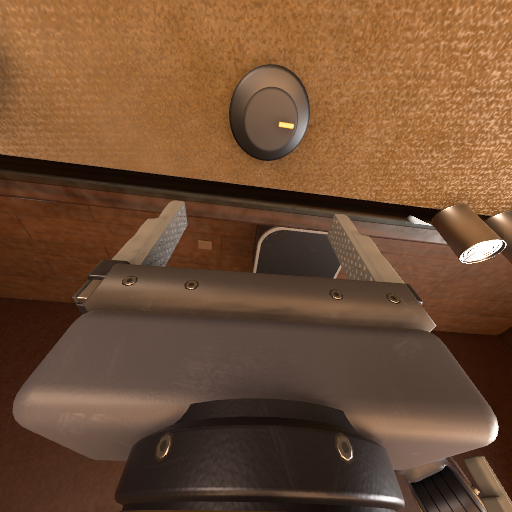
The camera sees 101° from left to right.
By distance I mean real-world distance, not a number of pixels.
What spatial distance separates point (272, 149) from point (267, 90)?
6.1 cm

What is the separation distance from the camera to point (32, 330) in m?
1.529

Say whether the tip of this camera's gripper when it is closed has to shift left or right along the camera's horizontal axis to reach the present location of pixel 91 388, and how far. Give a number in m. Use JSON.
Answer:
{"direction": "left", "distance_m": 0.038}

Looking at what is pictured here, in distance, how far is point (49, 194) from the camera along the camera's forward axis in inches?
16.69

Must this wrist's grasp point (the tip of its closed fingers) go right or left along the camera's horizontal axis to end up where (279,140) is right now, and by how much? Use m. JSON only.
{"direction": "right", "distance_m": 0.028}

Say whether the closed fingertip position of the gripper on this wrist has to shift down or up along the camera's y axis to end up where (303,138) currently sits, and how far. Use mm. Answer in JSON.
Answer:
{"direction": "up", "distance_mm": 145}

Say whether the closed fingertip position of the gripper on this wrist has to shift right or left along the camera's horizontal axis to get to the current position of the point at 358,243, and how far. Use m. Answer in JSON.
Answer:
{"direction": "right", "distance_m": 0.059}

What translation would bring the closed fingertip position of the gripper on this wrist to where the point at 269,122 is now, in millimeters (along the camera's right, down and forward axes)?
(14, -135, 95)

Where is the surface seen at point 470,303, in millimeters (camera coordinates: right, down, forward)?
(1774, 393, 1732)

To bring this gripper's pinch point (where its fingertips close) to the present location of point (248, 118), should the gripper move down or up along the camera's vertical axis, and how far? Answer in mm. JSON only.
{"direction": "up", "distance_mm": 138}

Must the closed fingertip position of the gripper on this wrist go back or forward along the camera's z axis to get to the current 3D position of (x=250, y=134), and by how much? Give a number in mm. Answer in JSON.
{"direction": "forward", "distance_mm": 103}

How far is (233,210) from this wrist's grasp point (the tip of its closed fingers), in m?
0.296

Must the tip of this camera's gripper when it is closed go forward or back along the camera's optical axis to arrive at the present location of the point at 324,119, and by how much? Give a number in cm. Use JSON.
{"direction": "forward", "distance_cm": 13.2}

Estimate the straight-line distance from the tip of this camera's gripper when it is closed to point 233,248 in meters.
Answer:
1.225

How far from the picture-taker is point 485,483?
0.706 feet

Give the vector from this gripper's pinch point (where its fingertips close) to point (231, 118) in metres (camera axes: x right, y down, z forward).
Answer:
(-0.036, -0.158, 0.122)

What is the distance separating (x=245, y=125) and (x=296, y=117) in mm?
62

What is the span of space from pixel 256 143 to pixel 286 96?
0.195 ft

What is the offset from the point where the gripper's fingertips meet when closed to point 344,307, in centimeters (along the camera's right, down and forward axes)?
(2.7, 4.5, -9.2)

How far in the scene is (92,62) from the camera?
257mm
